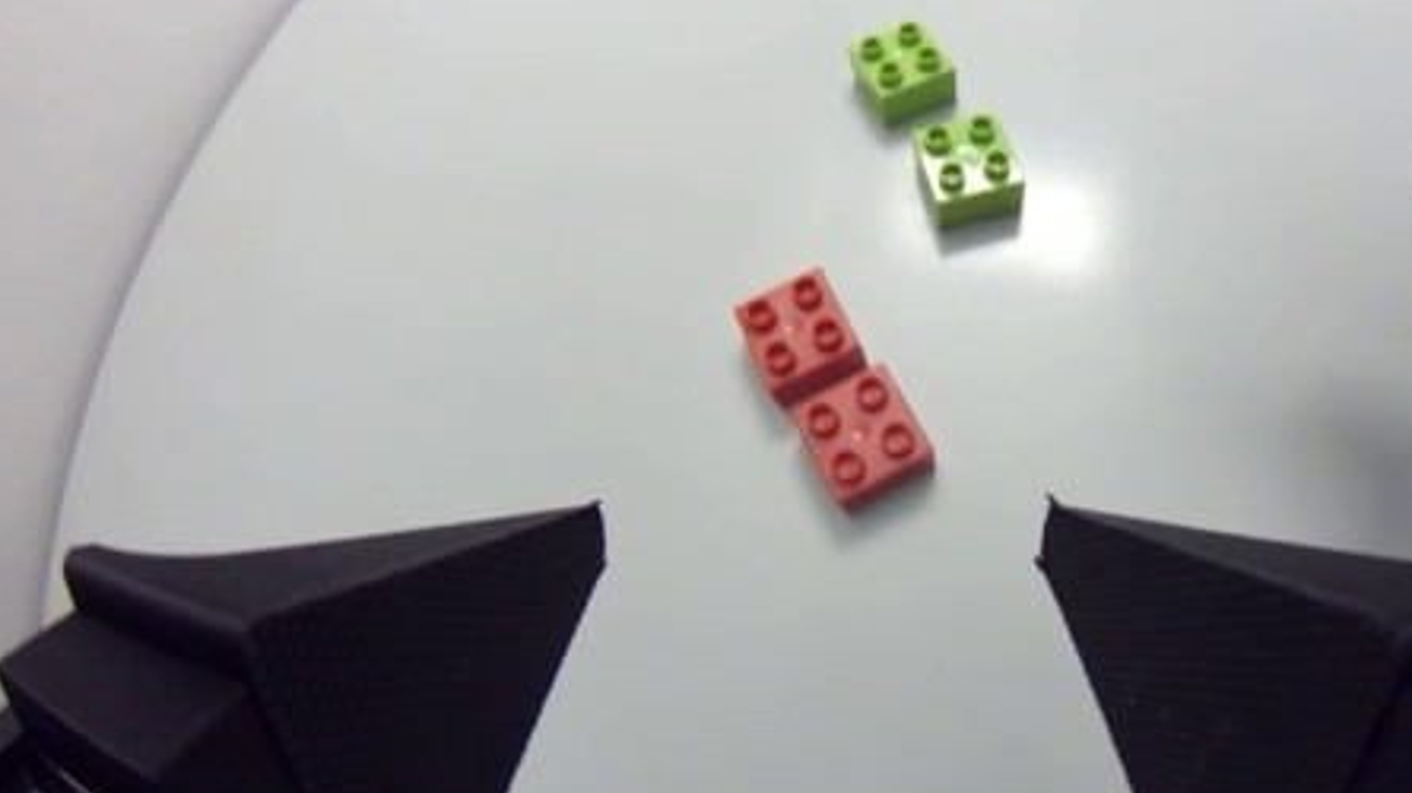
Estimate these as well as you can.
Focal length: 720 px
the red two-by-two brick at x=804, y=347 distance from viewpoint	21.8 centimeters
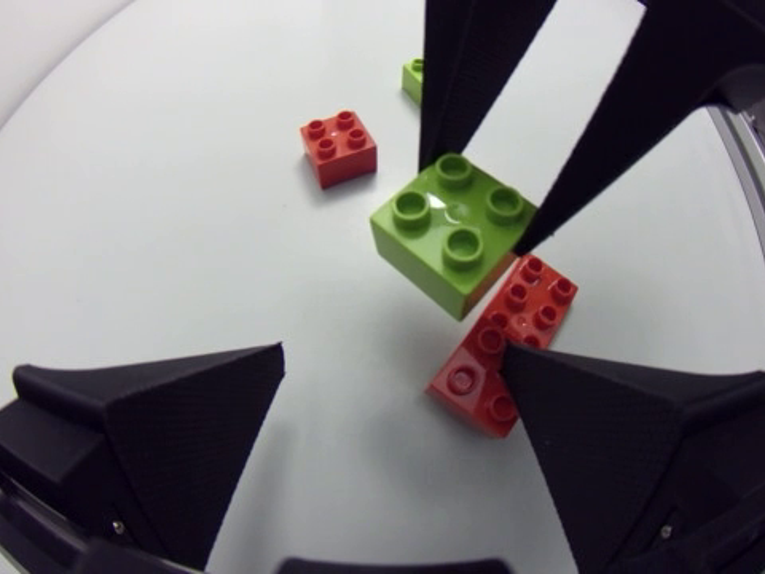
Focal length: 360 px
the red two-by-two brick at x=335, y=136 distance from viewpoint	17.3 centimeters
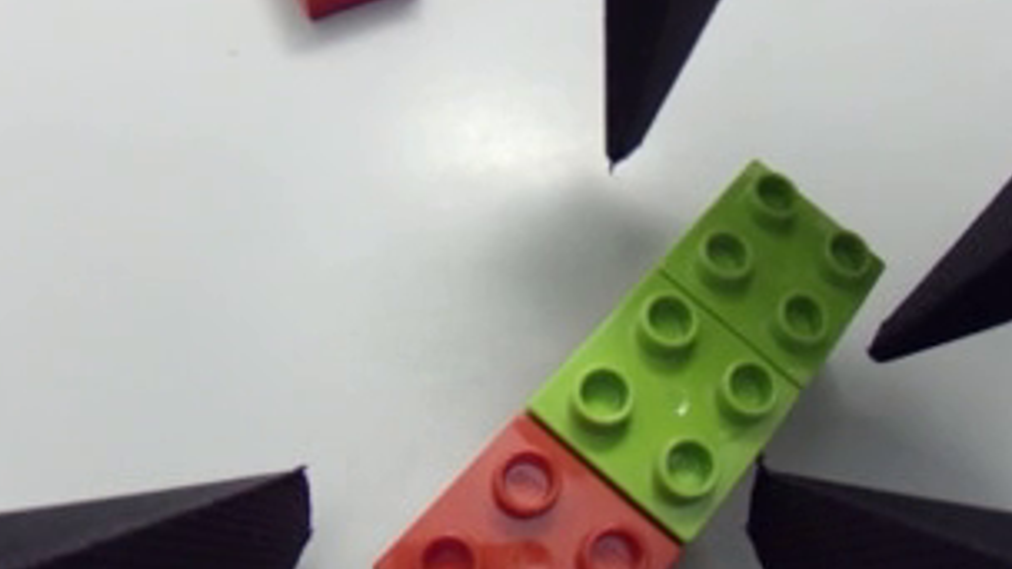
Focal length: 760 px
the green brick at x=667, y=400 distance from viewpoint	10.9 centimeters
